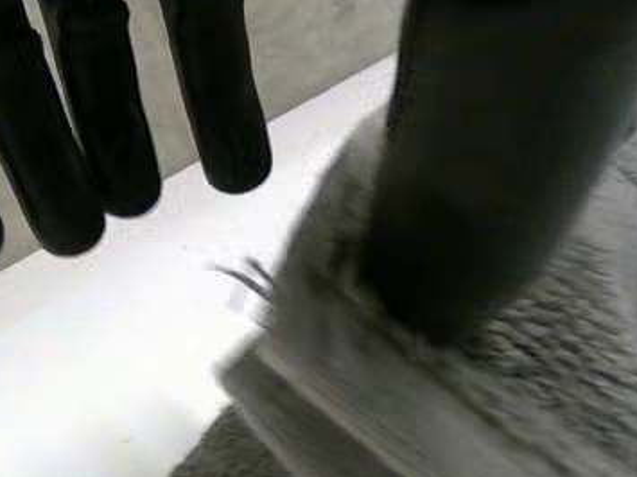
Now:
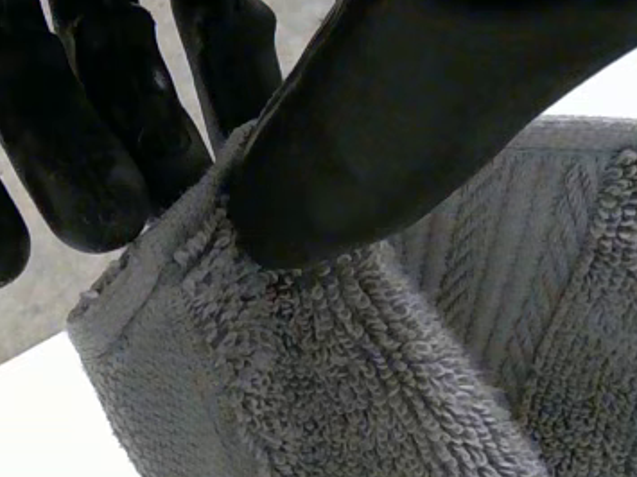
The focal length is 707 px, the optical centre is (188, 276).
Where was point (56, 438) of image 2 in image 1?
out of view
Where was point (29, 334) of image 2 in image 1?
out of view
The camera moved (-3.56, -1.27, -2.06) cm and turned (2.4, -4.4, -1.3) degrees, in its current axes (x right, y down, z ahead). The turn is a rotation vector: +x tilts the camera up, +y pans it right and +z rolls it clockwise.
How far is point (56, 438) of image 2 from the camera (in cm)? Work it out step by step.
Match in image 1: out of view, so can't triangulate
Depth ≈ 45.5 cm
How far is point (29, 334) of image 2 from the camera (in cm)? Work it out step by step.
Match in image 1: out of view, so can't triangulate
Depth ≈ 64.6 cm
